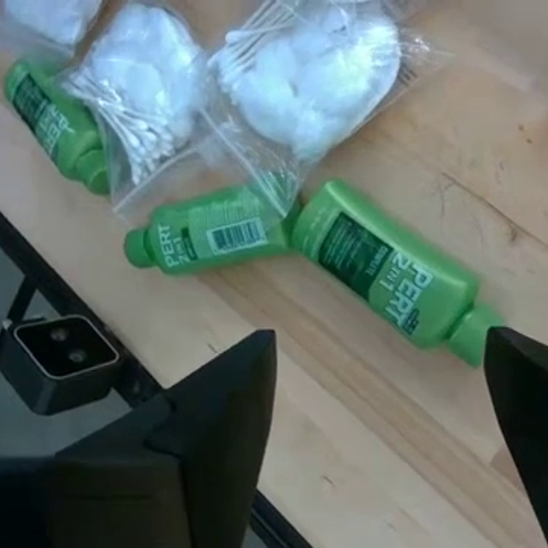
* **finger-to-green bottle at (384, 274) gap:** 9.4 cm
